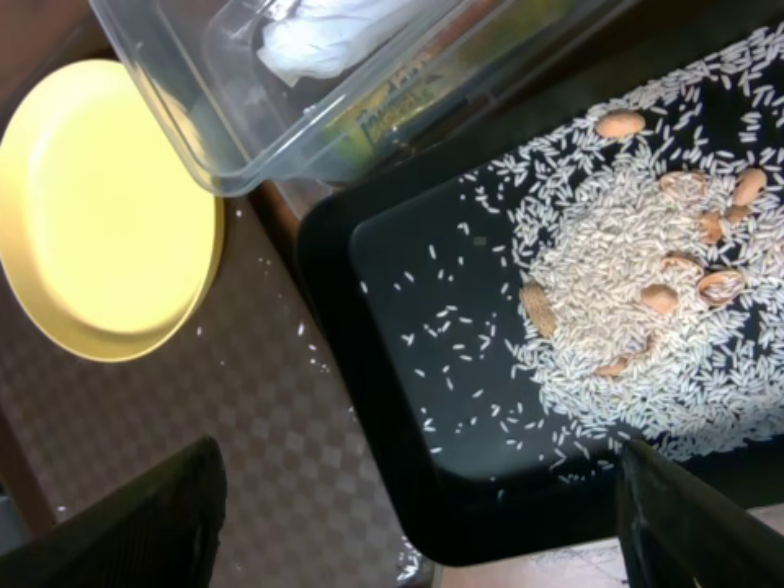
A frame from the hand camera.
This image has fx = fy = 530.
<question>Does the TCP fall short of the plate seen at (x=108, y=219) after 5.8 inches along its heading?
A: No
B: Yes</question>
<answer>B: Yes</answer>
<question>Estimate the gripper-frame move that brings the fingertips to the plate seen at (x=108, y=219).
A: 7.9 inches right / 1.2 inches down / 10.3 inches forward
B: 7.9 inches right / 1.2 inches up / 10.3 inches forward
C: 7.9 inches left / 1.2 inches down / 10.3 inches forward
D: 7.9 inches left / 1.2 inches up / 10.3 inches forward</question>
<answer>C: 7.9 inches left / 1.2 inches down / 10.3 inches forward</answer>
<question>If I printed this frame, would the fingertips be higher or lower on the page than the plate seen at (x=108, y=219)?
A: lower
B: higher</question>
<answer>A: lower</answer>
